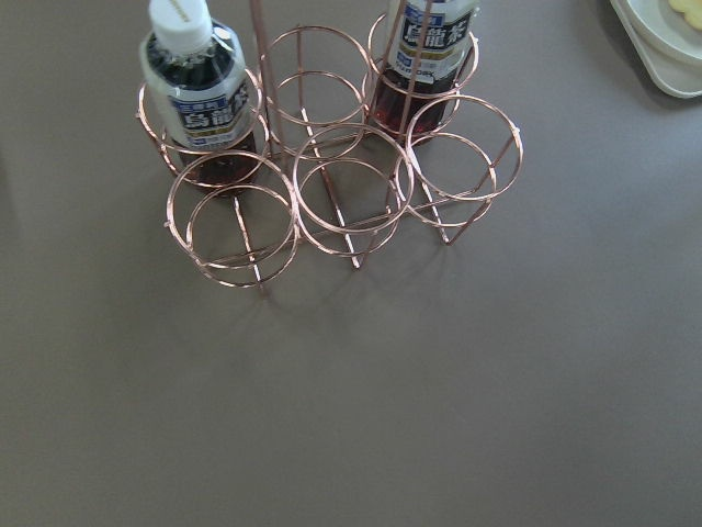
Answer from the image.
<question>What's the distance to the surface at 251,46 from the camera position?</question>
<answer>53.6 centimetres</answer>
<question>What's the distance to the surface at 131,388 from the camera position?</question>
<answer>42.9 centimetres</answer>
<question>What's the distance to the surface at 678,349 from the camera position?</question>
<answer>48.0 centimetres</answer>
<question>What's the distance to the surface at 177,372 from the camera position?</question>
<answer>43.5 centimetres</answer>
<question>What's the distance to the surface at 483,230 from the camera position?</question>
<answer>49.8 centimetres</answer>
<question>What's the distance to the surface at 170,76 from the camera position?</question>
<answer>32.3 centimetres</answer>
